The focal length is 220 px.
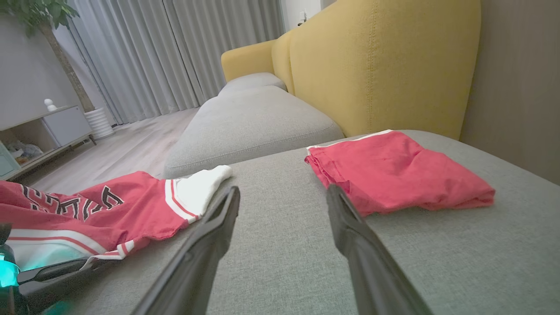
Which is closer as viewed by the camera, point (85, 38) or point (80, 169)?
point (80, 169)

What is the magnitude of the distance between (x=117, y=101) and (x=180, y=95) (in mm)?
977

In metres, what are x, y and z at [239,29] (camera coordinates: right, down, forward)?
(-0.585, -2.083, 3.058)

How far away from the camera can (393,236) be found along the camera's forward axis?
20.8cm

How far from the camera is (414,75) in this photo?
1.654 feet

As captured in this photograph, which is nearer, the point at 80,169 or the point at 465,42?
the point at 465,42

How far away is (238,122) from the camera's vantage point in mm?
723

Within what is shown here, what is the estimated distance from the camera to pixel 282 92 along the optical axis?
44.40 inches

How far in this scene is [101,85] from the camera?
10.297 feet

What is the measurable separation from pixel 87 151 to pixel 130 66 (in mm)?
1522

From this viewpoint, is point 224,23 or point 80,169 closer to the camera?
point 80,169

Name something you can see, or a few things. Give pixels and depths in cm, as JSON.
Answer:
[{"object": "yellow backrest", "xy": [372, 66], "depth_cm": 50.5}]

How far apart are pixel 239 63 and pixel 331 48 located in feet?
7.224

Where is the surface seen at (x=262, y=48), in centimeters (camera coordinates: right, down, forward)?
(-20.2, -144.7, 245.4)

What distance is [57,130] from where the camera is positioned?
2031mm

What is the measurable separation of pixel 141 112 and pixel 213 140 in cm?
351.6

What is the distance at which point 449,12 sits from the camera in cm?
44.8

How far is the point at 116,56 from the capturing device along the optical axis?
300.2cm
